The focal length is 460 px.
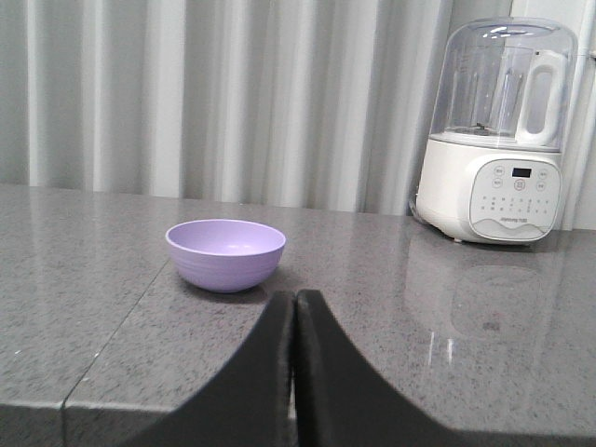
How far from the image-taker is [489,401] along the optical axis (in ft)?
1.189

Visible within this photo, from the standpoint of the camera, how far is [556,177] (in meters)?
0.743

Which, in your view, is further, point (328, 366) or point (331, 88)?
point (331, 88)

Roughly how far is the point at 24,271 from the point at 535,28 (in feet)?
2.625

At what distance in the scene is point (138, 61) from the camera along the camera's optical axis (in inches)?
36.16

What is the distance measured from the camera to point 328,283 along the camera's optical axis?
56.5 centimetres

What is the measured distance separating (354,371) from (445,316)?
461mm

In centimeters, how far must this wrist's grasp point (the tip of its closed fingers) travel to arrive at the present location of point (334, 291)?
43.1

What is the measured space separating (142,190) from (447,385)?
0.768 m

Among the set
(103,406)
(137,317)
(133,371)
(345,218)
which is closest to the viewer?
(103,406)

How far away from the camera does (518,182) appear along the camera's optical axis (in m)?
0.733

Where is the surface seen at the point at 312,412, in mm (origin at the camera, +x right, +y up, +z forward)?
(2, -31, 71)

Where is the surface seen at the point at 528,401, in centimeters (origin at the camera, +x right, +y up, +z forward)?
(18.2, -15.2, 36.7)

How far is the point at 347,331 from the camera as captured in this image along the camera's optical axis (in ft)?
1.481

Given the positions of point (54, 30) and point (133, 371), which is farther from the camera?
point (54, 30)

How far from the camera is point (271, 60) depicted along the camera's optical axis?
0.915m

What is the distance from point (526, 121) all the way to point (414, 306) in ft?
1.432

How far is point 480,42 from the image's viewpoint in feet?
2.595

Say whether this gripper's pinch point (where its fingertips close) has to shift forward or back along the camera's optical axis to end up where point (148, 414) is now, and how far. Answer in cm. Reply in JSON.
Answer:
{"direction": "forward", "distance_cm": 20.0}

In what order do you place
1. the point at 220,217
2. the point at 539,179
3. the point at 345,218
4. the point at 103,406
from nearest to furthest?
the point at 103,406
the point at 539,179
the point at 220,217
the point at 345,218

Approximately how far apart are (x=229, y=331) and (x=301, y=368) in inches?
13.73

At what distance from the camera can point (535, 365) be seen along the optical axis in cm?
42.2

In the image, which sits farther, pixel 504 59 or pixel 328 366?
pixel 504 59

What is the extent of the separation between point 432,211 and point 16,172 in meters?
0.839

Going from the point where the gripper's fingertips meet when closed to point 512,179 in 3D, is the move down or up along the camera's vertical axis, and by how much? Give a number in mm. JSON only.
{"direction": "up", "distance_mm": 77}

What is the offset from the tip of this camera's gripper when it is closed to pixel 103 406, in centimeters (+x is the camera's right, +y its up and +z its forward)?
(-13.3, -10.5, 19.9)

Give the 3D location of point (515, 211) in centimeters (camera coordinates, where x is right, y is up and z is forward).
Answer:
(34.8, -0.4, 74.3)
